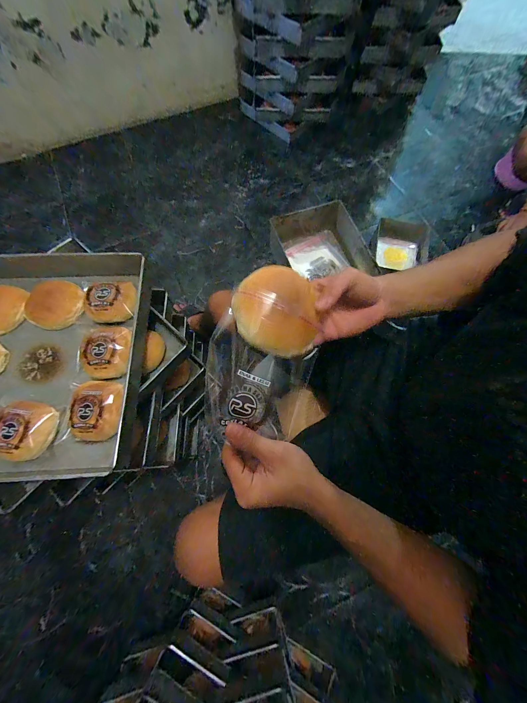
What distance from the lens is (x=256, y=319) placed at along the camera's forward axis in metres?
0.265

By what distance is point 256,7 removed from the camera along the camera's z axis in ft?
3.196

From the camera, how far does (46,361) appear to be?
19.44 inches

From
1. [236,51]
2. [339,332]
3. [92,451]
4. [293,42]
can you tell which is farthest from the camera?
[236,51]

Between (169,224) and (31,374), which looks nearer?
(31,374)

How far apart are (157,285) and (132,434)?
722mm

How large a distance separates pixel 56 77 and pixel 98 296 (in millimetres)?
1579

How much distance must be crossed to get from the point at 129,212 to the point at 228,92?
3.244 ft

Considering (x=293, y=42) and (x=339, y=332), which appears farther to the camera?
(x=293, y=42)

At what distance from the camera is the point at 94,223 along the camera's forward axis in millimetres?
1188

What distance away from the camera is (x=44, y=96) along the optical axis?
1.259 meters

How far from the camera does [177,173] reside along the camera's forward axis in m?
1.258

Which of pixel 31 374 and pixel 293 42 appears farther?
pixel 293 42

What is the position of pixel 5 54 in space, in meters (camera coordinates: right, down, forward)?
(-1.133, -1.303, 1.108)

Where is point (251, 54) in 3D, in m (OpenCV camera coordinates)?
(-0.058, -1.427, 1.214)

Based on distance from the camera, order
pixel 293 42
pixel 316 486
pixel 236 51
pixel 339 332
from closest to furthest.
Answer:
1. pixel 316 486
2. pixel 339 332
3. pixel 293 42
4. pixel 236 51

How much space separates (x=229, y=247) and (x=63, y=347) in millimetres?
844

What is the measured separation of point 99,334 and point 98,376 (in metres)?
0.078

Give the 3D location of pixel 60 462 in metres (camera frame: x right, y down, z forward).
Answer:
(-0.338, 0.185, 0.421)

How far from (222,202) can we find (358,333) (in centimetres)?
116.8

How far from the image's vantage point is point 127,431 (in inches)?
18.01

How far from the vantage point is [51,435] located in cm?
43.2

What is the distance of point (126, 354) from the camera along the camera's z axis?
45.9cm
